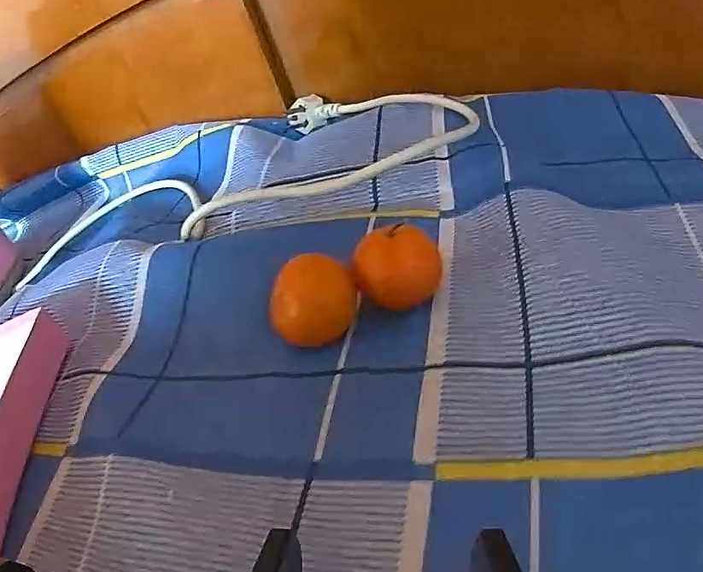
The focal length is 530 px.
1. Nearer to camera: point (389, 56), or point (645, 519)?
point (645, 519)
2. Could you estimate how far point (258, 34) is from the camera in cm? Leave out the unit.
39.4
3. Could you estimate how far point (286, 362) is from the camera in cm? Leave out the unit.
22.6
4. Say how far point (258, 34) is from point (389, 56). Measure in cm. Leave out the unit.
10.7
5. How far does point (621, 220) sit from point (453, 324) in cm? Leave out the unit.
10.7
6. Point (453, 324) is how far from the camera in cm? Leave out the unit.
21.6
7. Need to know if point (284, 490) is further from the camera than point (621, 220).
no
